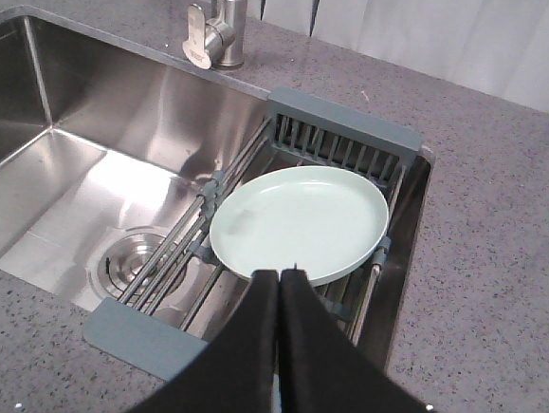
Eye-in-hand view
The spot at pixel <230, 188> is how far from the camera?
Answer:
It's 20.5 inches away.
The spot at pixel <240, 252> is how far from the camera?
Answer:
It's 18.8 inches away.
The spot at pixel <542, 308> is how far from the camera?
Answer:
It's 15.9 inches away.
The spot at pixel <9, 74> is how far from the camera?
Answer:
It's 26.1 inches away.
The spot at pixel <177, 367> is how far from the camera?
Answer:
It's 12.7 inches away.
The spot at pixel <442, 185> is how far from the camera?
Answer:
It's 19.8 inches away.
